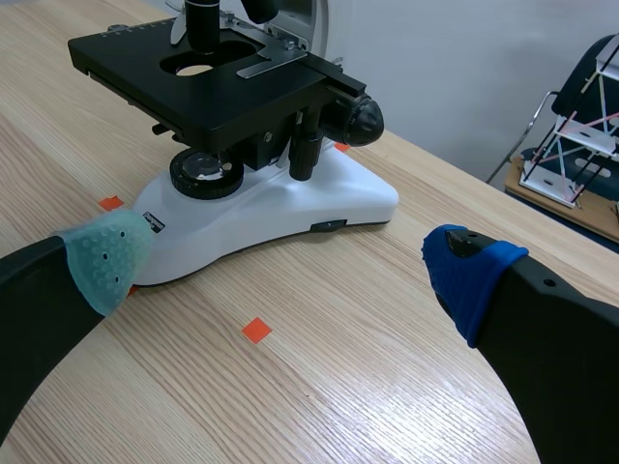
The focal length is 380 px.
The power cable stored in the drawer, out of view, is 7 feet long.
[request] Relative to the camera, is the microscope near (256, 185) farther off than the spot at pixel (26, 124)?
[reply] no
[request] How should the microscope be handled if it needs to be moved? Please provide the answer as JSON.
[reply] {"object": "microscope", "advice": ["Support the base from below and hold the frame firmly.", "Keep it upright while moving it.", "Avoid touching the lenses or lifting it by the stage."]}
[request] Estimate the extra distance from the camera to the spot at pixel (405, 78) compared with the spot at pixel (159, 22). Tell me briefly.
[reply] 105.3 centimetres.
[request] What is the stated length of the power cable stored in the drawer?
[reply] The power cable is stated to be 7 feet long.
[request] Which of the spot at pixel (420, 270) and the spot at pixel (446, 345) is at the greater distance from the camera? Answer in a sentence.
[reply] That's the spot at pixel (420, 270).
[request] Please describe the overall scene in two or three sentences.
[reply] A microscope with a white base and a black stage stands on a light wood-grain surface, with small orange-red markers nearby. Two dark gripper fingers, one with a translucent teal tip covering and the other with a blue one, extend into view from the sides. A chair and a structure made of thin rods are partly visible in the background against a pale wall.
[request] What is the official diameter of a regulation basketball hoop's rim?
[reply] 18 inches (about 46 cm).
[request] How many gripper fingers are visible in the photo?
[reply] There are two gripper fingers visible.
